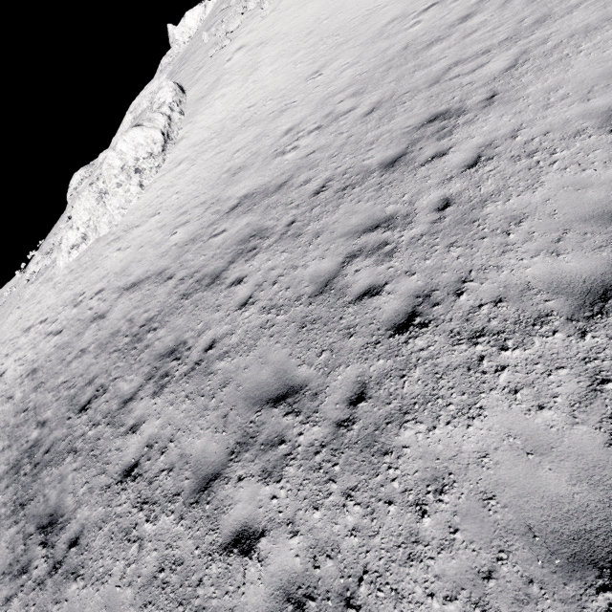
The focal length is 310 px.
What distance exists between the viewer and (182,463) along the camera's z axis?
527 cm

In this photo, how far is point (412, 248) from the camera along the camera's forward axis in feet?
18.7

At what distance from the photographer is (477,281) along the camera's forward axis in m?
4.49

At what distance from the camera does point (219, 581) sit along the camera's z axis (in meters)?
3.70

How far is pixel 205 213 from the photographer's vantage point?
13055 mm

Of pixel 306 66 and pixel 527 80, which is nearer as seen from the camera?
pixel 527 80

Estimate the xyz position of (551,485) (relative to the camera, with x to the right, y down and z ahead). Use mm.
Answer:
(2214, 1618, 2762)

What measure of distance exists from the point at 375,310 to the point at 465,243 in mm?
1850

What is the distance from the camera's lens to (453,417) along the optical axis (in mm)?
3502

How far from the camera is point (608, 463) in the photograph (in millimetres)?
2676

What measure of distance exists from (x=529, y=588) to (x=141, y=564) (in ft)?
16.0

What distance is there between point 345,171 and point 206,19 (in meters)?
35.9

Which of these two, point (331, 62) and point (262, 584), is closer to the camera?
point (262, 584)

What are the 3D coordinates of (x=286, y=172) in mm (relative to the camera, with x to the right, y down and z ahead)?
(-719, -4891, 11219)

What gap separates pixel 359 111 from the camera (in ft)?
36.3

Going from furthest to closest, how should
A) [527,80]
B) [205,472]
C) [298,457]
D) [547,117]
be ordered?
[527,80] → [547,117] → [205,472] → [298,457]

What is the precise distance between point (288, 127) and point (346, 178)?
672cm

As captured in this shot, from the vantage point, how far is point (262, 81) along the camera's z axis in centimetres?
1802

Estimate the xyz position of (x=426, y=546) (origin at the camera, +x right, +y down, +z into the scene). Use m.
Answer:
(1.15, 2.28, 2.91)

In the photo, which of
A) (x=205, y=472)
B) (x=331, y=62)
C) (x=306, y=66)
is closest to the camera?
(x=205, y=472)

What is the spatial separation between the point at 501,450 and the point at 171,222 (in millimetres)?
15403

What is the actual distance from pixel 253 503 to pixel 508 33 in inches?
535

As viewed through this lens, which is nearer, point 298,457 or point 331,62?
point 298,457
